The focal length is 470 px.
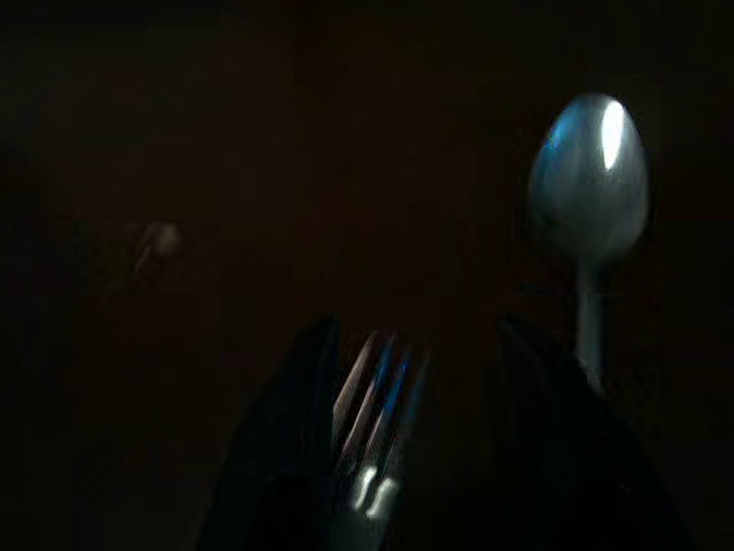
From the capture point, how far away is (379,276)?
5.71 inches

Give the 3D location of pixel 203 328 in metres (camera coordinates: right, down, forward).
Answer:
(-0.051, 0.018, 0.139)

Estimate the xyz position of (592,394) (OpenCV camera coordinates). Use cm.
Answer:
(3.9, 2.2, 8.0)

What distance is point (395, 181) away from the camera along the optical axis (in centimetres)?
17.1

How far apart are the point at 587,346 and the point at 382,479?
6.4 cm

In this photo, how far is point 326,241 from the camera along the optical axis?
15.5cm

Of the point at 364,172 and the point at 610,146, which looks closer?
the point at 610,146

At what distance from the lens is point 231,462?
0.228ft

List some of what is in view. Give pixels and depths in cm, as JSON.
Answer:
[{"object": "silver metal spoon", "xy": [588, 194], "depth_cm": 12.9}, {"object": "silver metal fork", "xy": [374, 379], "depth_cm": 12.1}]

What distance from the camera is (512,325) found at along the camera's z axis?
0.322 feet

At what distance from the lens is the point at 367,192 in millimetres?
168

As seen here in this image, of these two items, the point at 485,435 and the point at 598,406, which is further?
the point at 485,435

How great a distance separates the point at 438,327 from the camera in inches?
5.16

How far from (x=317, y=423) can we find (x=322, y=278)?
0.074 m

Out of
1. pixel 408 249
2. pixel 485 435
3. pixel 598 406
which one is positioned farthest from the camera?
pixel 408 249

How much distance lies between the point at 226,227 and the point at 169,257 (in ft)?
0.072

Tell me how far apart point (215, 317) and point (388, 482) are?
0.236 ft

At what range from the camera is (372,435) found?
4.40 inches
